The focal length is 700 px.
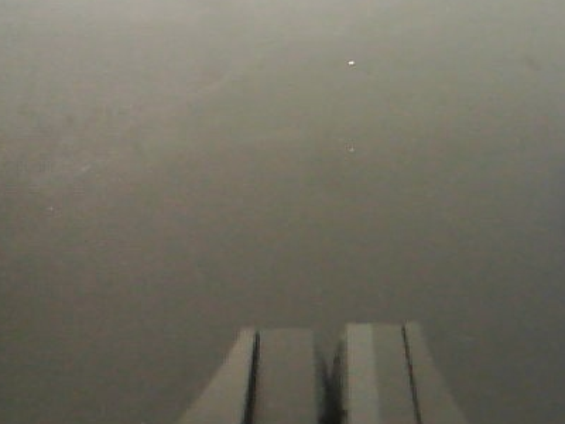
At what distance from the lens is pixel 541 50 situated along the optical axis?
0.49 meters

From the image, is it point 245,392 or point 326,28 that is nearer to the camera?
point 245,392

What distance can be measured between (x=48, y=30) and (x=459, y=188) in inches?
15.50

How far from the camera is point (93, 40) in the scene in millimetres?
573

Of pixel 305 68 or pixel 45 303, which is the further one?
pixel 305 68

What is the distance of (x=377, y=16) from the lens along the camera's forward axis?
0.57m

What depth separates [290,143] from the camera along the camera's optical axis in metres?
0.42

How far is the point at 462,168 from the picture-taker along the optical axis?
382 mm

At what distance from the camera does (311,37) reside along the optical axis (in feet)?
1.79

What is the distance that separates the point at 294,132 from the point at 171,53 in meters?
0.16

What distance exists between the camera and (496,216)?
34.5cm

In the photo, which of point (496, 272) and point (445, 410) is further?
point (496, 272)

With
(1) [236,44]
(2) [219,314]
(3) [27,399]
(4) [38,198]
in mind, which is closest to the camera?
(3) [27,399]

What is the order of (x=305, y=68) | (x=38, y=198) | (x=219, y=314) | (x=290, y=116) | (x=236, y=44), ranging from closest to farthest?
1. (x=219, y=314)
2. (x=38, y=198)
3. (x=290, y=116)
4. (x=305, y=68)
5. (x=236, y=44)

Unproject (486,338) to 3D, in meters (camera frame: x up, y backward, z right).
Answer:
(-0.052, -0.282, 0.084)

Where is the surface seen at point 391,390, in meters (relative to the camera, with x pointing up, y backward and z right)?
(-0.024, -0.093, 0.015)

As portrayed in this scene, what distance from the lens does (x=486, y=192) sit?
1.185 ft

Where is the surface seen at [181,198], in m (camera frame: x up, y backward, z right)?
(0.007, -0.383, -0.054)

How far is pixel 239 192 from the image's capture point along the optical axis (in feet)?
1.25

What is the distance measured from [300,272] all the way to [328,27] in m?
0.29

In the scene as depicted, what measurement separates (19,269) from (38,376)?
7.4cm

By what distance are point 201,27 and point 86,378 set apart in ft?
1.20

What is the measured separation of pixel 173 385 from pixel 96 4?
0.45 metres
